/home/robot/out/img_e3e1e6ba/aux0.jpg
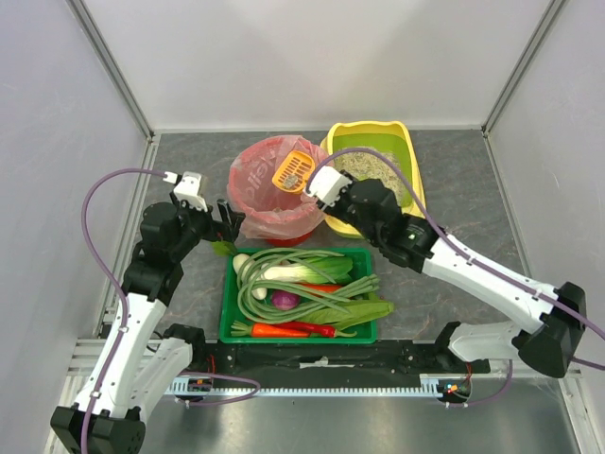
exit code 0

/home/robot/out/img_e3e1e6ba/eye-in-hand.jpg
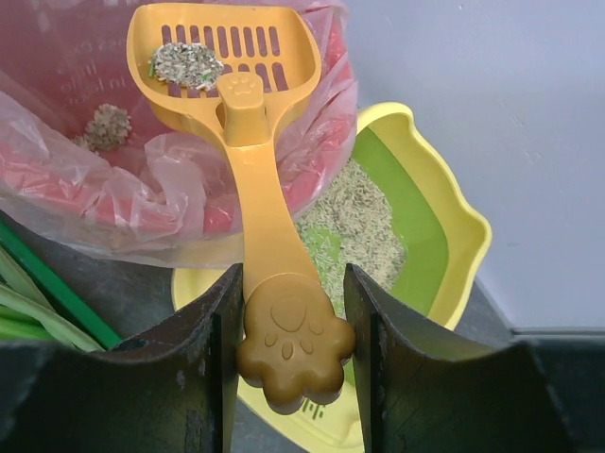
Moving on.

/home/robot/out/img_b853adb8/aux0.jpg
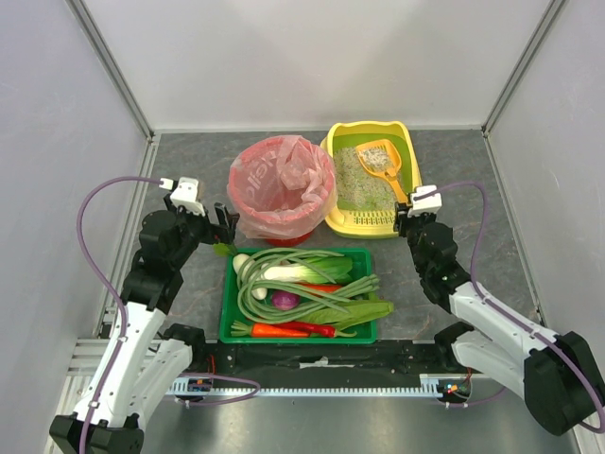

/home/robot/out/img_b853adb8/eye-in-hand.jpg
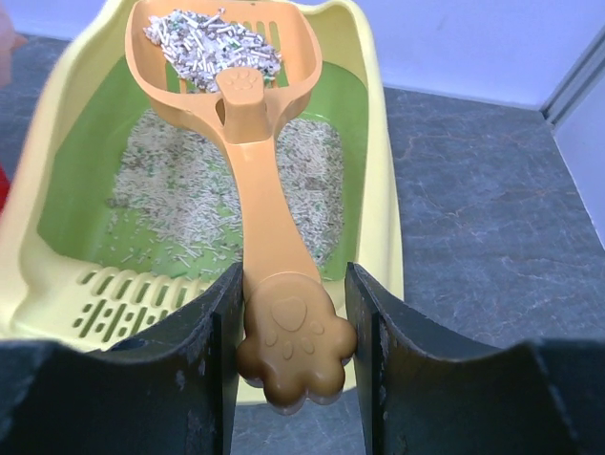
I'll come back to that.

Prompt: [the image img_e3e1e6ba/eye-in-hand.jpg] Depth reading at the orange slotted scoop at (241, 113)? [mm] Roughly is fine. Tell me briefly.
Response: Close to 150 millimeters.

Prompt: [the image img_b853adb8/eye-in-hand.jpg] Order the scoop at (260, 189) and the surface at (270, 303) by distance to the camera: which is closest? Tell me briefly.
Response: The surface at (270, 303) is closest.

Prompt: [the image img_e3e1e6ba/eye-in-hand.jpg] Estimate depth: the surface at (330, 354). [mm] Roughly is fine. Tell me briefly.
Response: That's 112 millimeters.

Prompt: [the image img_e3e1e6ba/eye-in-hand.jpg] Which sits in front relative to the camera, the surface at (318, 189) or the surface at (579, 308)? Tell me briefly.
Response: The surface at (318, 189) is in front.

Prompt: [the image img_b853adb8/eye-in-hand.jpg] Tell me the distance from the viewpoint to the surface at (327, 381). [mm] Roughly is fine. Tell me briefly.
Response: Estimated at 108 millimeters.

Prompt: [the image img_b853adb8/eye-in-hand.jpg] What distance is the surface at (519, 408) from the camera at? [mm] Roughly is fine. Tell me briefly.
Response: It's roughly 41 millimeters from the lens.

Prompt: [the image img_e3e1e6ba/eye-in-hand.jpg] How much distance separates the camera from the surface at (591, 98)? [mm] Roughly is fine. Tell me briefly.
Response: Roughly 449 millimeters from the viewpoint.

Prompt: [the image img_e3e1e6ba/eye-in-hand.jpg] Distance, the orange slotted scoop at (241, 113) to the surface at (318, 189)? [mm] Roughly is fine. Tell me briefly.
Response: Approximately 83 millimeters.

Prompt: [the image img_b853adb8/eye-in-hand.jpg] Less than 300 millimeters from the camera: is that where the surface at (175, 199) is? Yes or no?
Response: No

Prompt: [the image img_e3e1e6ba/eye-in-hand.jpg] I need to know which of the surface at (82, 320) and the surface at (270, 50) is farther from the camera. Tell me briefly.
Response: Looks like the surface at (82, 320).

